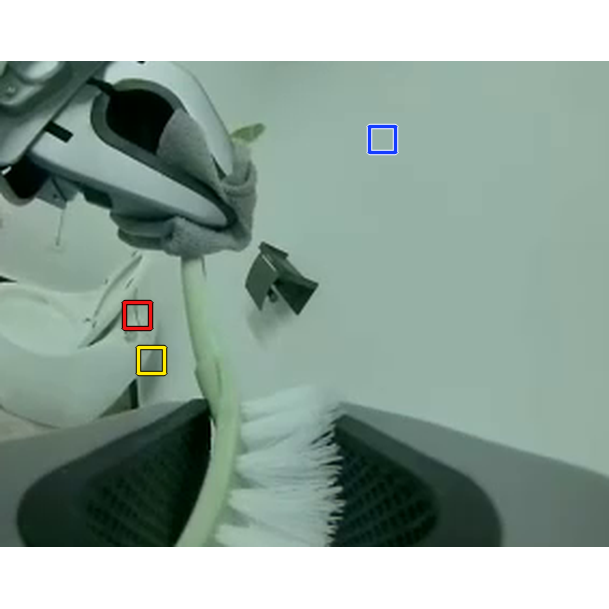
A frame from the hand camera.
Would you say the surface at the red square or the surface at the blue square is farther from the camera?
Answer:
I think the surface at the red square.
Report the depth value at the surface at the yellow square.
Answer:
Somewhere near 143.3 cm.
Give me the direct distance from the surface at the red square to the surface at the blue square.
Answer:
About 99.0 cm, straight-line.
